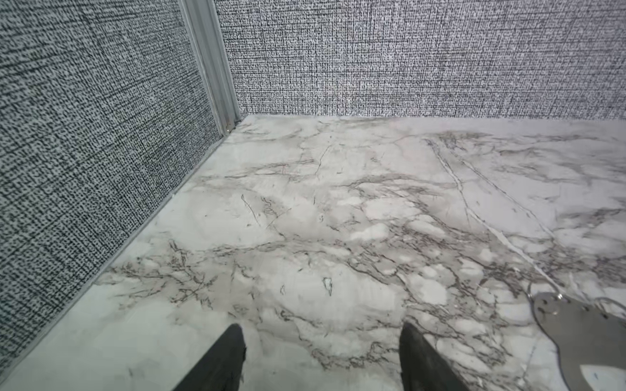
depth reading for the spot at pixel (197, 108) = 0.463 metres
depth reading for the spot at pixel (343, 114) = 0.495 metres
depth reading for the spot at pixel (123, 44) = 0.318 metres
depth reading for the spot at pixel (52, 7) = 0.247 metres
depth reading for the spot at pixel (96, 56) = 0.287 metres
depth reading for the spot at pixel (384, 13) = 0.400 metres
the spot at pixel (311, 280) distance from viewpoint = 0.207 metres
